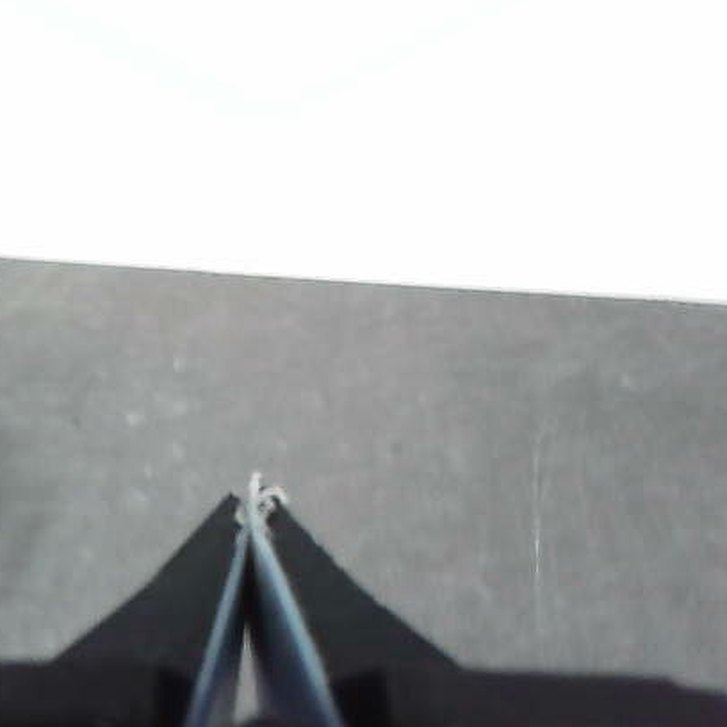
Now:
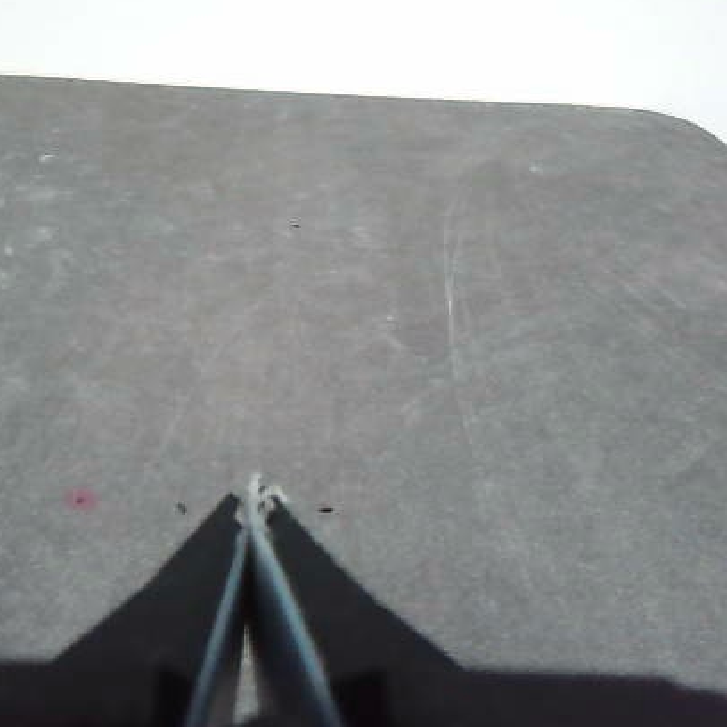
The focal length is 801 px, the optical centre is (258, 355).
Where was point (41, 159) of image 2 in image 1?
[174, 366]
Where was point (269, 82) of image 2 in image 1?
[376, 276]
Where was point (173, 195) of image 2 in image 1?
[287, 409]
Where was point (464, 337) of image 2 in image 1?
[549, 589]
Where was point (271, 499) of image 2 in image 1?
on the gripper
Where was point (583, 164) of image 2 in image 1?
[674, 377]
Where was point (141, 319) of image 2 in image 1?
hidden
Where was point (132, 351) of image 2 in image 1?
hidden
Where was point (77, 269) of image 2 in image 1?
[204, 496]
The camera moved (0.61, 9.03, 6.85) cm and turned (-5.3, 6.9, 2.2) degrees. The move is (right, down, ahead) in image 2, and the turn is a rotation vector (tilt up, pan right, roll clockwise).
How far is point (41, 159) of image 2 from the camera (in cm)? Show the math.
Same point in image 1: (174, 366)
Lens distortion: small
With the camera's turn undone = (174, 366) rotated by (5.3, -6.9, -2.2) degrees = (73, 296)
Shift in y = 296 − 159 = 137 px
Pixels from centre = 296 − 355 = -59 px
Depth = (focal length × move down − pixels from centre × move ahead) ÷ shift = (801 × 9.03 − (-59) × 6.85) ÷ 137 = (7233.03 − (-404.15)) ÷ 137 = 7637.18 ÷ 137 = 55.7 cm
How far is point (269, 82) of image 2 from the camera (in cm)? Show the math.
Same point in image 1: (376, 276)
Lens distortion: small
With the camera's turn undone = (376, 276) rotated by (5.3, -6.9, -2.2) degrees = (275, 199)
Shift in y = 199 − 82 = 117 px
Pixels from centre = 199 − 355 = -156 px
Depth = (focal length × move down − pixels from centre × move ahead) ÷ shift = (801 × 9.03 − (-156) × 6.85) ÷ 117 = (7233.03 − (-1068.6)) ÷ 117 = 8301.63 ÷ 117 = 71.0 cm
